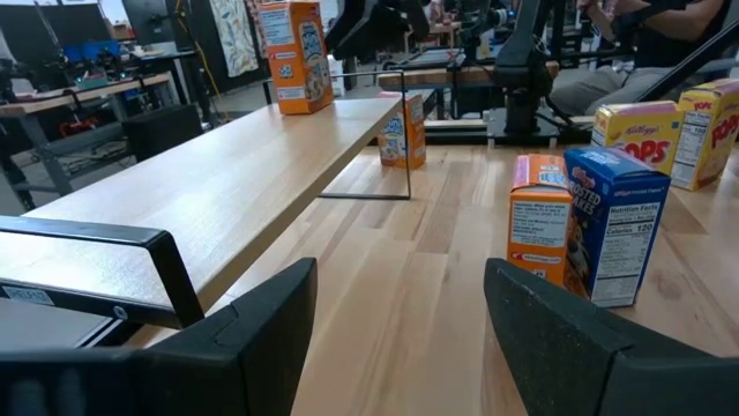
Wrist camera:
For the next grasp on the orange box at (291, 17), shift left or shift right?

left

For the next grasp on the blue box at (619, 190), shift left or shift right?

right

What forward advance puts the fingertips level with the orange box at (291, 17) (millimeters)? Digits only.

338

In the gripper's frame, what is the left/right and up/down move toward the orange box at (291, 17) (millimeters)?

left: 95, up: 113

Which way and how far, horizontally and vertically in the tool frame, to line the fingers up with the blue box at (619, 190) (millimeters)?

right: 166, down: 21

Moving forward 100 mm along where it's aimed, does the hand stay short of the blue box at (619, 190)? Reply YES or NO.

YES

